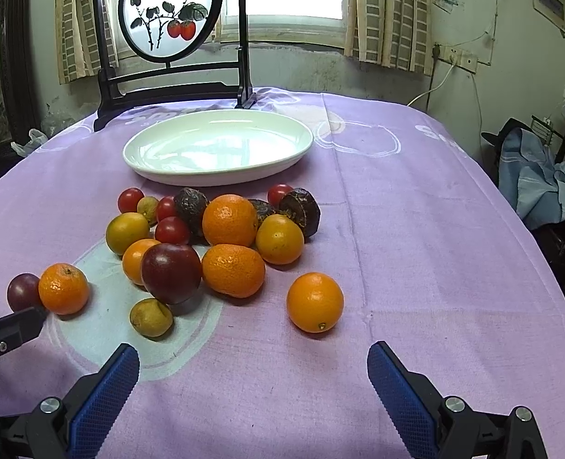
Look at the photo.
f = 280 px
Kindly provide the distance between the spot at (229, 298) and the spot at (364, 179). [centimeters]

23.0

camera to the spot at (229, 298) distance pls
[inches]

7.8

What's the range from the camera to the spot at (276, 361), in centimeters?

16.1

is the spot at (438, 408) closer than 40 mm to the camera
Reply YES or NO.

NO.

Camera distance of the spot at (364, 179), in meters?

0.341

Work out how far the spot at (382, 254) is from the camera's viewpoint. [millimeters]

241

